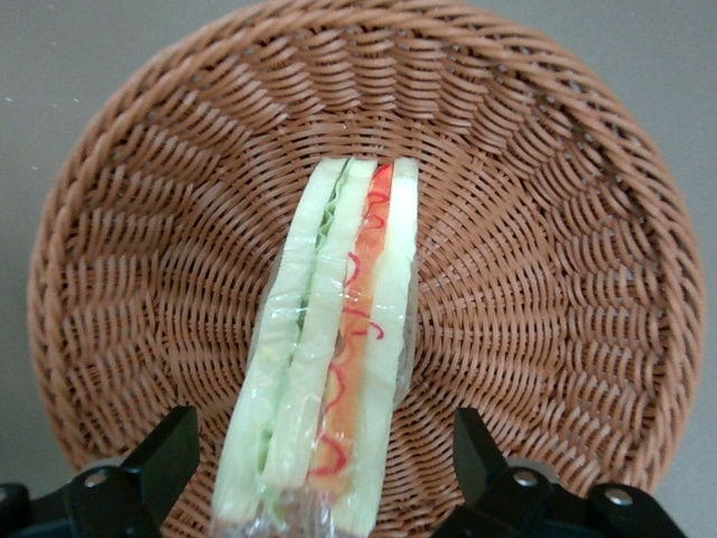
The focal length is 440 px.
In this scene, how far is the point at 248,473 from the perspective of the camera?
0.122 metres

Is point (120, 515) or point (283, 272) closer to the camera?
point (120, 515)

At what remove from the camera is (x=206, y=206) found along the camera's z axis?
0.735ft

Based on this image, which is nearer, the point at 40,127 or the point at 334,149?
the point at 334,149

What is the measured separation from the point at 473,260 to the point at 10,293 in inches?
10.24

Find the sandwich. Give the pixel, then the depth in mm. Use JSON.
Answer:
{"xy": [336, 359], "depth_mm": 137}

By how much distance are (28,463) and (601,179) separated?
351 millimetres

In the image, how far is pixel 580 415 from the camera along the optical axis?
217 millimetres

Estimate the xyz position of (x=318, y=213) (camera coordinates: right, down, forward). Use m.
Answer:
(-0.017, -0.024, 0.172)

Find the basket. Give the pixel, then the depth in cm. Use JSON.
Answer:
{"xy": [560, 280], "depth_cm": 22.3}

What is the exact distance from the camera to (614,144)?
0.551 ft

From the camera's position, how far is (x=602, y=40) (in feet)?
0.715

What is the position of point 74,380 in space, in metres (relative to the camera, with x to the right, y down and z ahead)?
(-0.135, 0.050, 0.203)

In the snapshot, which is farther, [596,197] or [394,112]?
[394,112]

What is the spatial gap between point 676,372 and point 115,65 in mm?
304

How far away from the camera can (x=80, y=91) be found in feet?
0.752

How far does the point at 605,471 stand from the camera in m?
0.202

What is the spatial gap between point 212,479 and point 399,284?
0.548 ft

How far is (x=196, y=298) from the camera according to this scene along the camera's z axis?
0.759ft
